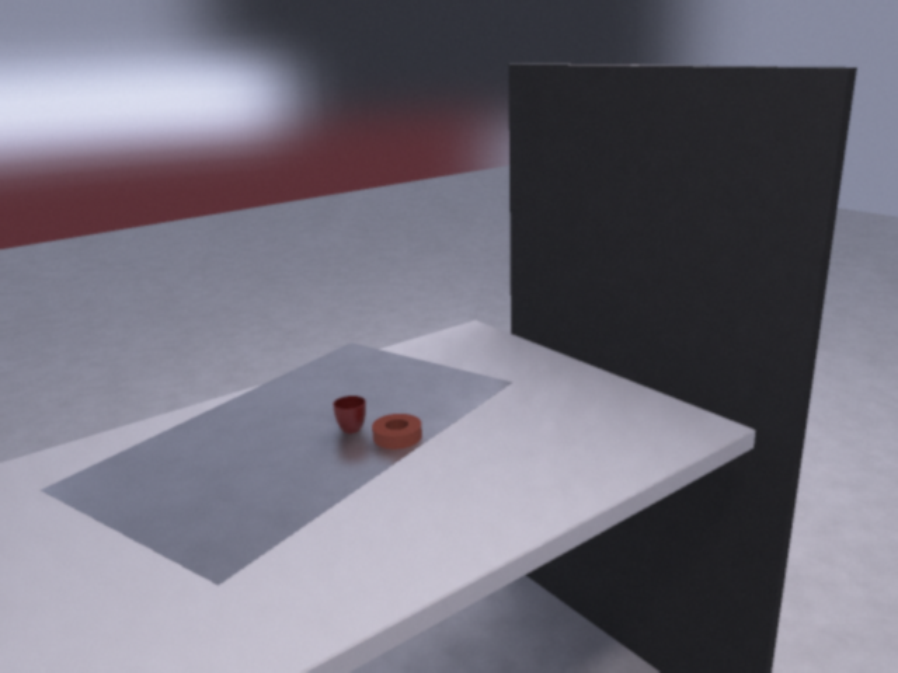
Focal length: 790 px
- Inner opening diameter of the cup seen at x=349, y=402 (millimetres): 42 mm
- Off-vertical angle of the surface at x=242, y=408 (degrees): 90°
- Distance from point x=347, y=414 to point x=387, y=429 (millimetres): 61 mm
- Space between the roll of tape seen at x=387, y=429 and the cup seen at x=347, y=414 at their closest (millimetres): 16 mm
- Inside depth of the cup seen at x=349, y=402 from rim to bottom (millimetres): 38 mm
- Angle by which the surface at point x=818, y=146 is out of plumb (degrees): 0°
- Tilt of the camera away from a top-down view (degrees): 69°
